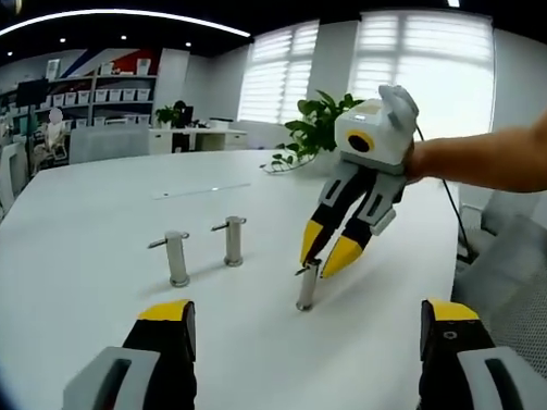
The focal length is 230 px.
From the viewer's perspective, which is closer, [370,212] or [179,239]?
[370,212]

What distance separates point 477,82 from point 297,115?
2482mm

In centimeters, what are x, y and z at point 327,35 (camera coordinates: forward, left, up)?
(249.8, -66.7, 236.7)

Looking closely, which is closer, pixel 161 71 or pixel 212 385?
pixel 212 385

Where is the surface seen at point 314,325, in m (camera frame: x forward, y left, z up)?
(0.213, -0.040, -0.126)

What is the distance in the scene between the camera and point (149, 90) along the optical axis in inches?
161.27

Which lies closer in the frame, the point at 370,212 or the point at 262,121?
the point at 370,212

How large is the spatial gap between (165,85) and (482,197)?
5.953m

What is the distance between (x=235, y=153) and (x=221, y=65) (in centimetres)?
456.8

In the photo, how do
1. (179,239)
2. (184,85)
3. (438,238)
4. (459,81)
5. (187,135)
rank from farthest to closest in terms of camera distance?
(184,85), (187,135), (459,81), (438,238), (179,239)

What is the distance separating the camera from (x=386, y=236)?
1.418ft

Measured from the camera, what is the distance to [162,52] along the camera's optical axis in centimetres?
398.3

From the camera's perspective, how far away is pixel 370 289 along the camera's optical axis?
27.1 cm

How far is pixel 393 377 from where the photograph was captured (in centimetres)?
14.3

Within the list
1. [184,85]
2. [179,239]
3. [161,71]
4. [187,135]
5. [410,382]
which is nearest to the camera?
[410,382]

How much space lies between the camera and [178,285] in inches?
9.65

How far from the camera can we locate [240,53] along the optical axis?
13.094 ft

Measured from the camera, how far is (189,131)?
9.936 feet

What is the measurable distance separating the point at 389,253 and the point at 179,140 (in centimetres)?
385.4

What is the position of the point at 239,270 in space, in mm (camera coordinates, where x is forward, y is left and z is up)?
(294, 46, -86)

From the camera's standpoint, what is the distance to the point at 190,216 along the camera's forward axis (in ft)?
1.398

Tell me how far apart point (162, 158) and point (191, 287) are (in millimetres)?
859

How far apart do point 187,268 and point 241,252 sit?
8.7cm
